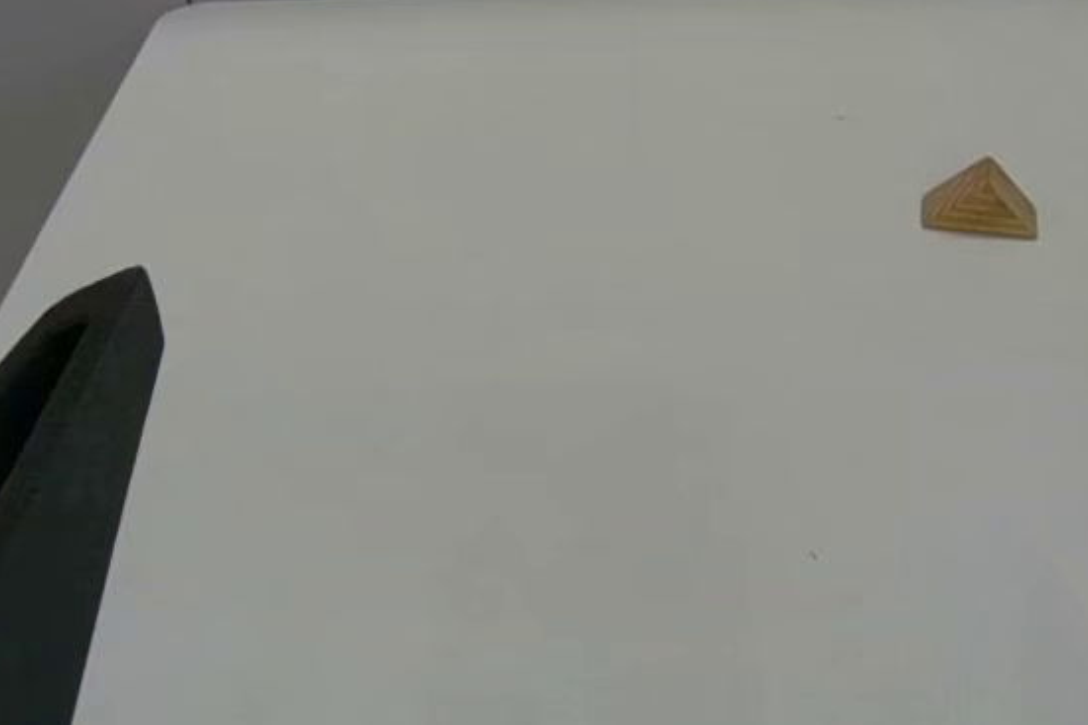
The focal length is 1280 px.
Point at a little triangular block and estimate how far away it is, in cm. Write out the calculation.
Position in the image: (972, 206)
Endpoints: (931, 190), (1029, 200)
Size in pixels = sqrt((1029 - 931)**2 + (200 - 190)**2) = 99 px
Actual size ~ 4.1 cm
Distance = focal length * actual size / size in pixels = 1280 * 4.1 / 99 = 53.0 cm
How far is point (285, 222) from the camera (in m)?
0.557
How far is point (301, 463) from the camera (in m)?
0.447
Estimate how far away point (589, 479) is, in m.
0.440
